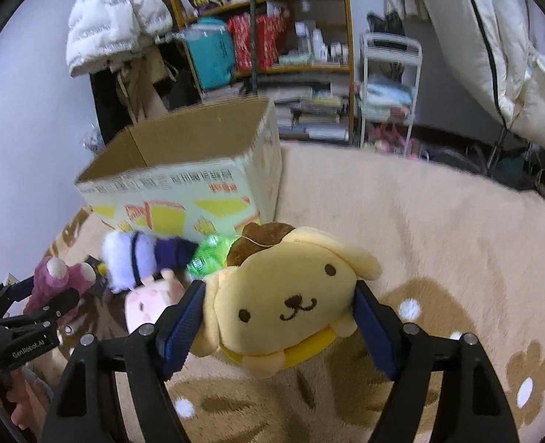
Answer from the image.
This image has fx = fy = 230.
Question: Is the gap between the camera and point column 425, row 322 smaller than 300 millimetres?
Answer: yes

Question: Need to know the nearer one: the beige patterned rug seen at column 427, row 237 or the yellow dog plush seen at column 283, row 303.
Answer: the yellow dog plush

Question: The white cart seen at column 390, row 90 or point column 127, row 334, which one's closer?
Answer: point column 127, row 334

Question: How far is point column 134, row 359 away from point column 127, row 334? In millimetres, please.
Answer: roughly 207 millimetres

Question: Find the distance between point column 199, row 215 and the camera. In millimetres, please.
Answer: roughly 216 millimetres

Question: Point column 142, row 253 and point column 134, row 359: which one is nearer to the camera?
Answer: point column 134, row 359

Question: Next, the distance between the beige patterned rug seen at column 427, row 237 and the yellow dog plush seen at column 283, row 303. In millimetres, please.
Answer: roughly 209 millimetres

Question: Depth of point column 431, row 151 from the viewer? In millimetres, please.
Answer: roughly 873 millimetres

